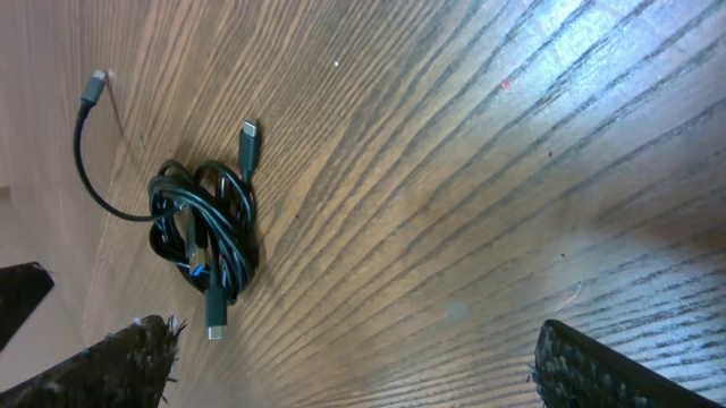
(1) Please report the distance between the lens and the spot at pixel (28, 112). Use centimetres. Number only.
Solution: 52.6
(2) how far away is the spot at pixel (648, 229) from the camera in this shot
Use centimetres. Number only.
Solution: 10.7
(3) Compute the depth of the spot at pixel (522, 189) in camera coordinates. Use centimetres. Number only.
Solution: 12.6
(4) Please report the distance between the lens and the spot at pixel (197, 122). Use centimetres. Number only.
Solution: 24.4
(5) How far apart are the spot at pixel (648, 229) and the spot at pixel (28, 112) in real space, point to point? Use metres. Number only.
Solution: 0.715
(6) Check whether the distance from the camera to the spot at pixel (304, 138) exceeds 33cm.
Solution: No
